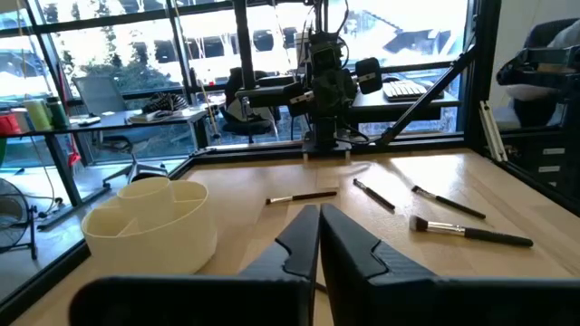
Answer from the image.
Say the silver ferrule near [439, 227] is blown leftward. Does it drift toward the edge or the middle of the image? The middle.
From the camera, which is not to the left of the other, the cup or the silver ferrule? The silver ferrule.
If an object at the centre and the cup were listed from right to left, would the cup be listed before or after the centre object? After.
